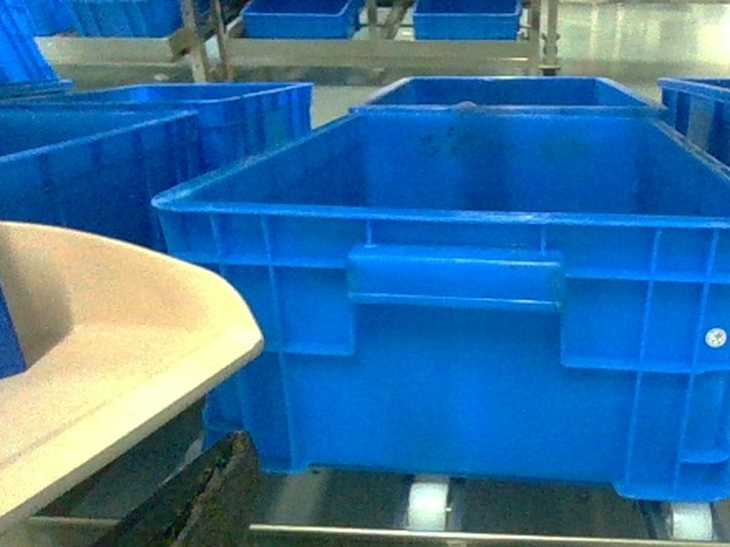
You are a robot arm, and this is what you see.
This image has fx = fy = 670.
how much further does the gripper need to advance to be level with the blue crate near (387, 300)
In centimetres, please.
19.3

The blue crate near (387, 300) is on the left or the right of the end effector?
left

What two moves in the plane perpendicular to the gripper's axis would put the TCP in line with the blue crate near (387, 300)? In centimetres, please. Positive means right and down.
[-4.7, 8.4]

